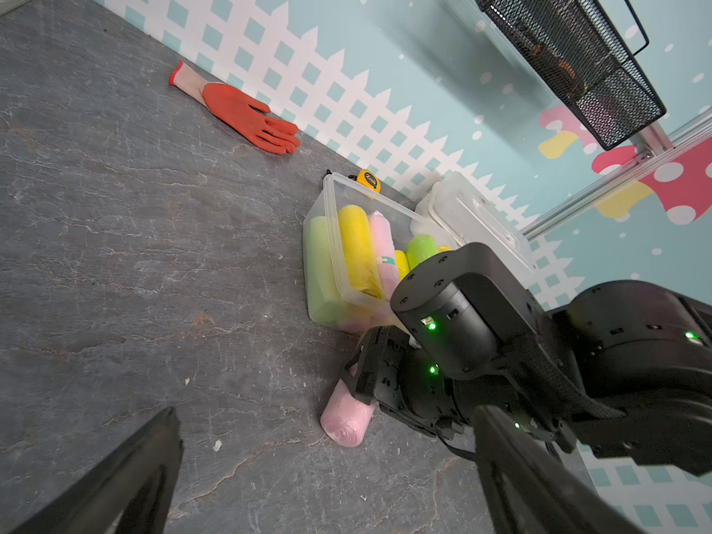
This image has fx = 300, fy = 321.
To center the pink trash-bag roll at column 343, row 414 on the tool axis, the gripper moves 2.0cm right and 17.8cm down.
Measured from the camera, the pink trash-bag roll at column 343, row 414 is 30.0cm away.
